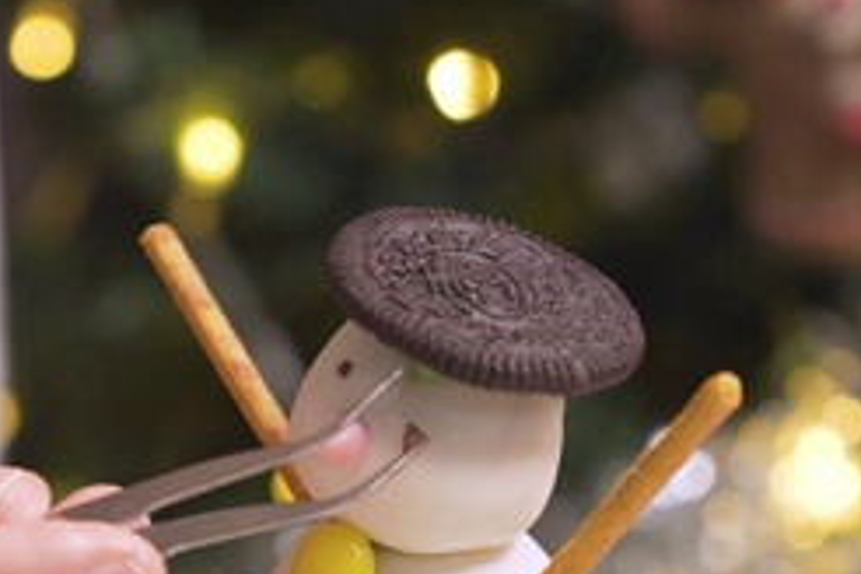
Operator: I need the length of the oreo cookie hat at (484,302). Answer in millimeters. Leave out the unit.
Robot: 46
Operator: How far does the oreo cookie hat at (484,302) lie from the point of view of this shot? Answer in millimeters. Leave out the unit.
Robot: 499
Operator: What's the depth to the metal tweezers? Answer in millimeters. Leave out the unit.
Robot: 493
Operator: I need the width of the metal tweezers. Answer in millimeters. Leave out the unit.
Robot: 12
